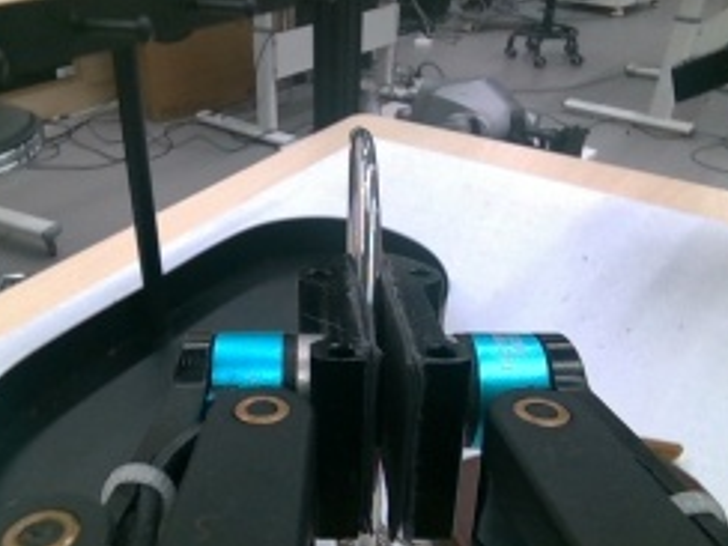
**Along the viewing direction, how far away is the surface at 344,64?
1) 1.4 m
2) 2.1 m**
1)

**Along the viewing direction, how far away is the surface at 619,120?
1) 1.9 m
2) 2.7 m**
2)

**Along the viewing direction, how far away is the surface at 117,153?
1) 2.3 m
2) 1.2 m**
1)

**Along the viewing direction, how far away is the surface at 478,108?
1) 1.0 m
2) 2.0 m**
2)

